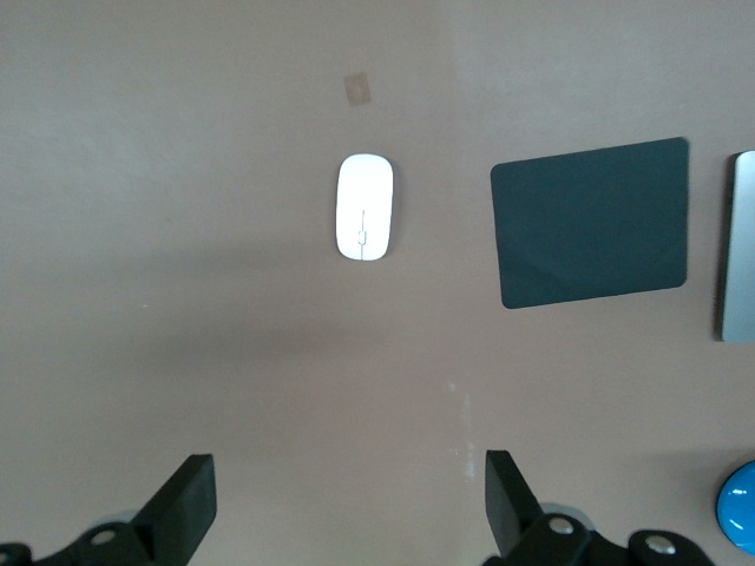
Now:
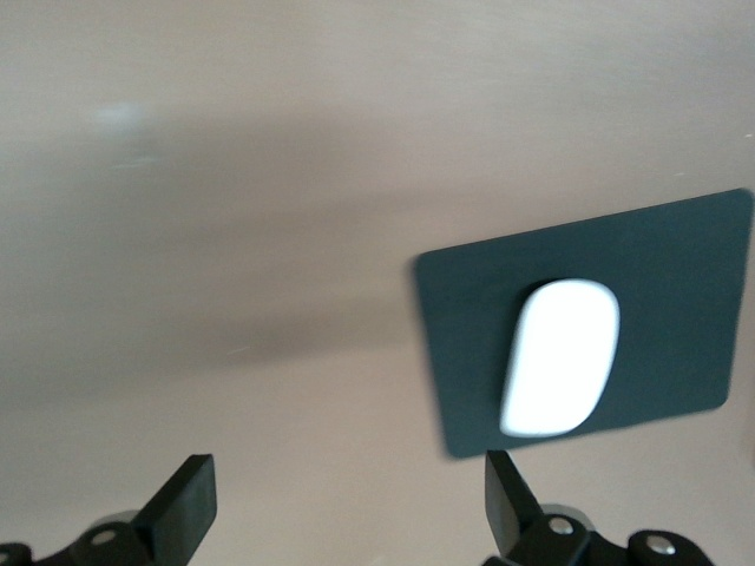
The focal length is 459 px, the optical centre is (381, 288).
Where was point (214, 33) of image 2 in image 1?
[405, 43]
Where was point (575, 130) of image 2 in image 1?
[583, 98]
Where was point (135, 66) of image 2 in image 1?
[365, 57]
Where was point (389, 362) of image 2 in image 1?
[474, 232]
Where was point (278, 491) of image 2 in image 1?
[396, 319]
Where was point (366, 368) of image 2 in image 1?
[459, 234]
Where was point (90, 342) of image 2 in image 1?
[308, 205]
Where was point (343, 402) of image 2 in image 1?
[444, 257]
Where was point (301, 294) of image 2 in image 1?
[428, 183]
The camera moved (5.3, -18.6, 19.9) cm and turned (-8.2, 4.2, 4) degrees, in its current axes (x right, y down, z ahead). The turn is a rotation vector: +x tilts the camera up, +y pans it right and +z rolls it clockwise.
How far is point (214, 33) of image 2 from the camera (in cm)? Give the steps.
Match in image 1: (405, 43)
Lens distortion: small
Corrected for the turn = (405, 43) rotated by (8.2, -4.2, -4) degrees = (351, -49)
Shift in x = 351 - 214 = 137 px
Pixels from centre = 351 - 381 = -30 px
Depth = (focal length × move right - pixels from centre × move ahead) / shift = (459 × 5.3 - (-30) × 19.9) / 137 = (2432.7 - (-597)) / 137 = 3029.7 / 137 = 22.1 cm
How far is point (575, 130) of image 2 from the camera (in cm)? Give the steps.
Match in image 1: (583, 98)
Lens distortion: small
Corrected for the turn = (583, 98) rotated by (8.2, -4.2, -4) degrees = (541, 9)
Shift in y = 9 - 130 = -121 px
Pixels from centre = 9 - 288 = -279 px
Depth = (focal length × move down - pixels from centre × move ahead) / shift = (459 × (-18.6) - (-279) × 19.9) / (-121) = (-8537.4 - (-5552.1)) / (-121) = -2985.3 / (-121) = 24.7 cm
